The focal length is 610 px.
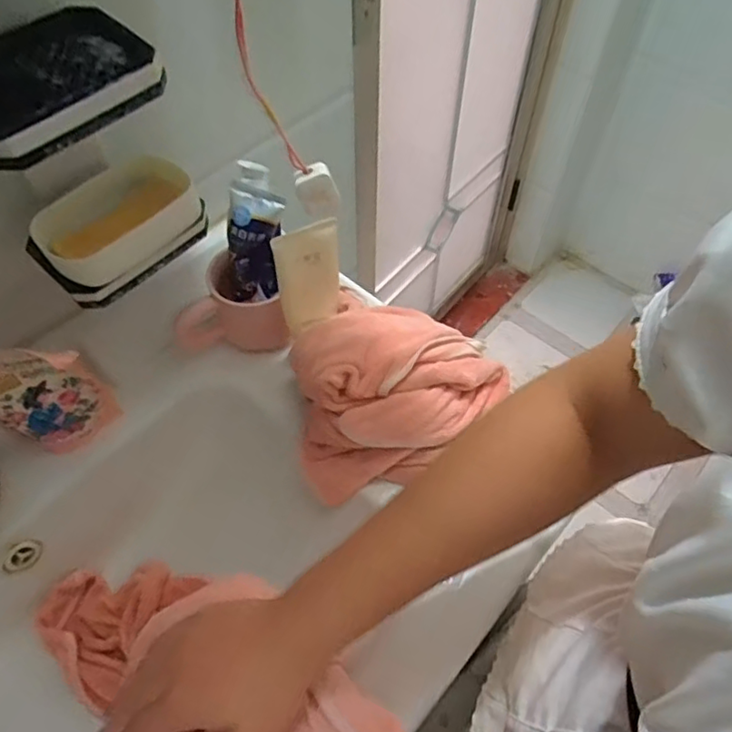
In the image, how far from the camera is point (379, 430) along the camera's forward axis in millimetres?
500

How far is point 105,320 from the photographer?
56.9 centimetres

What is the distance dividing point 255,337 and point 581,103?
989 millimetres

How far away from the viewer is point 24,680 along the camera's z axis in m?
0.521

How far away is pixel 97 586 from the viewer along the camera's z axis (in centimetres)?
58.1

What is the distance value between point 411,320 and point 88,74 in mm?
303

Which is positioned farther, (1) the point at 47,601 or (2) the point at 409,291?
(2) the point at 409,291

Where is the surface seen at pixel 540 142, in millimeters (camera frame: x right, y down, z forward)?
(381, -488, 1321)

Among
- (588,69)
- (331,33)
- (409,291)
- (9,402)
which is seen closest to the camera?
(9,402)

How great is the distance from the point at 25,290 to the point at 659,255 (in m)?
1.365

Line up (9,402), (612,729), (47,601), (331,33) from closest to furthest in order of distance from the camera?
1. (612,729)
2. (9,402)
3. (47,601)
4. (331,33)

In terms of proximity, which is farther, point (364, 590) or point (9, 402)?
point (9, 402)

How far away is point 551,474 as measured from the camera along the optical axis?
0.327 meters

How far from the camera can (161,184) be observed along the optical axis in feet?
1.609

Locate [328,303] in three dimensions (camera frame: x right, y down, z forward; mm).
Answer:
(-35, -58, 565)

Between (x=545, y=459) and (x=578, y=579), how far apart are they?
0.149m

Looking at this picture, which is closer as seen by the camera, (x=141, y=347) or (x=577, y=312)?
(x=141, y=347)

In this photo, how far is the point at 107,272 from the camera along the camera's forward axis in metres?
0.458

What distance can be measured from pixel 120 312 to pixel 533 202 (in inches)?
45.00

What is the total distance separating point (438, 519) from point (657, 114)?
120.5 cm

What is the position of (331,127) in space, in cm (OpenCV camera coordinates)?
(-4.3, -29.0, 73.7)

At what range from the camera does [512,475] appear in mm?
330

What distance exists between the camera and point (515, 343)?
4.815 ft
